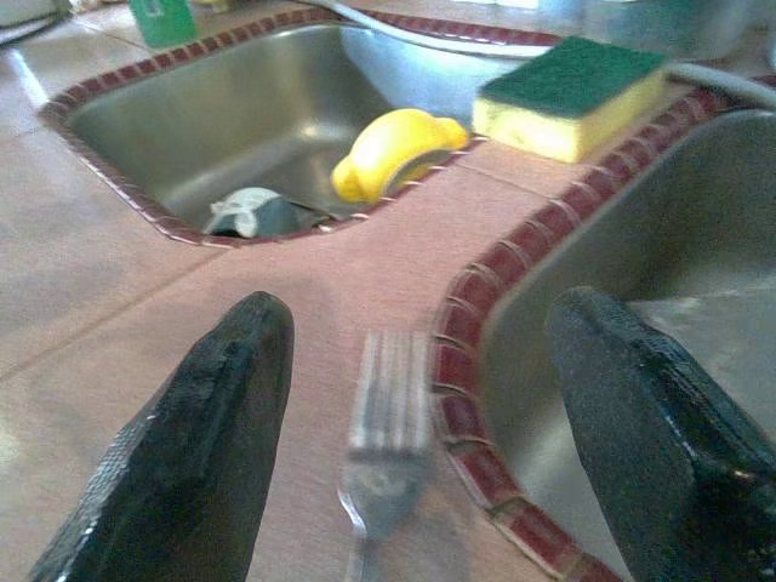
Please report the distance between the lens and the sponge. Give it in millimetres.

248 mm

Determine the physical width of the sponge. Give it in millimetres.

98 mm

